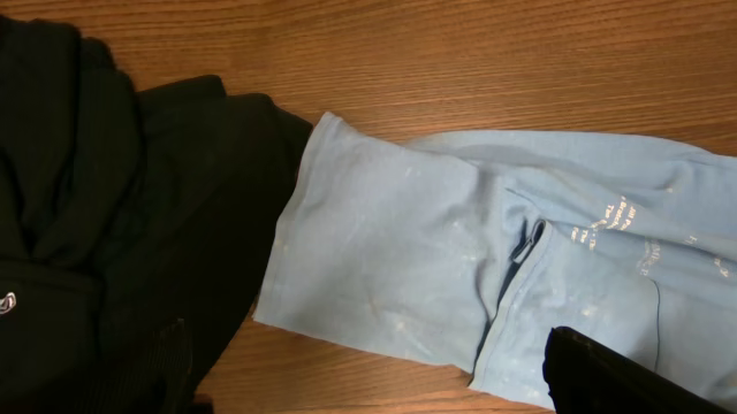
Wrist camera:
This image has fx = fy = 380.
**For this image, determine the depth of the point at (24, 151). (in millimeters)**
295 millimeters.

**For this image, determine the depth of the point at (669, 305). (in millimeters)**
331 millimeters.

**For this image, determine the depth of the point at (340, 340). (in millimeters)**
320 millimeters.

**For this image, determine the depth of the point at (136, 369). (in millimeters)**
74 millimeters.

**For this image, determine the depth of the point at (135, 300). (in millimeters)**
297 millimeters.

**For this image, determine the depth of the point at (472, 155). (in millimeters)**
328 millimeters.

